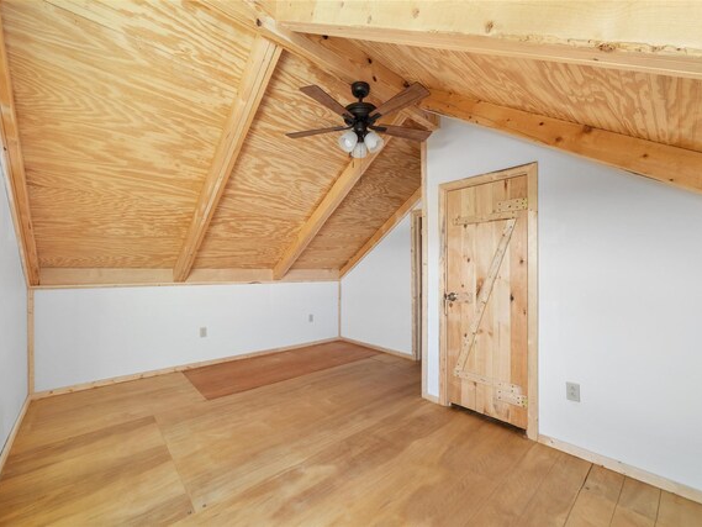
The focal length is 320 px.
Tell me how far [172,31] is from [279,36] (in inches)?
22.4

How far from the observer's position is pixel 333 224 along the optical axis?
157 inches

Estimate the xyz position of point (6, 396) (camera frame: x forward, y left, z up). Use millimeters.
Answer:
(2112, 2292, -888)

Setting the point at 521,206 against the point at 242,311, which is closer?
the point at 521,206

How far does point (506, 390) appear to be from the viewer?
2.41 m

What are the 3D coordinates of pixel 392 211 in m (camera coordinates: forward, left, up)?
(4.34, -0.58, 0.71)

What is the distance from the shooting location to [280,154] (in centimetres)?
274

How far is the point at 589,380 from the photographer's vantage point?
6.65 ft

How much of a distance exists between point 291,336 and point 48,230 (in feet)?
9.80

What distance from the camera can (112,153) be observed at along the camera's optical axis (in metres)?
2.19

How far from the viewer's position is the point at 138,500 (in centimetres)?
166

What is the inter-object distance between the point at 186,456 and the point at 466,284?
238cm

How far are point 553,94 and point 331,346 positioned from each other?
4.09m

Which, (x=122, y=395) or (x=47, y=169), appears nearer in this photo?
(x=47, y=169)

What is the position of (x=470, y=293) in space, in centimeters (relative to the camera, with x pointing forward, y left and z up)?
(263, -99, -25)

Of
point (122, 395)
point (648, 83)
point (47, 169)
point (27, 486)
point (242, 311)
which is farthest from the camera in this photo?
point (242, 311)

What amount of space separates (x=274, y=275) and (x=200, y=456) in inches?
108

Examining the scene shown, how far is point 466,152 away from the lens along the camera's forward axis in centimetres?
268

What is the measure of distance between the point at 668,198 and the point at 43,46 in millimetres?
3403

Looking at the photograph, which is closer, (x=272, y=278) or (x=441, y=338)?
(x=441, y=338)

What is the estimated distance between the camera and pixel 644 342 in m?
1.83

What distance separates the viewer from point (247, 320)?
4.29 metres

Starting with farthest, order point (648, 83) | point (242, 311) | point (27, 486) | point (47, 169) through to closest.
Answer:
1. point (242, 311)
2. point (47, 169)
3. point (27, 486)
4. point (648, 83)
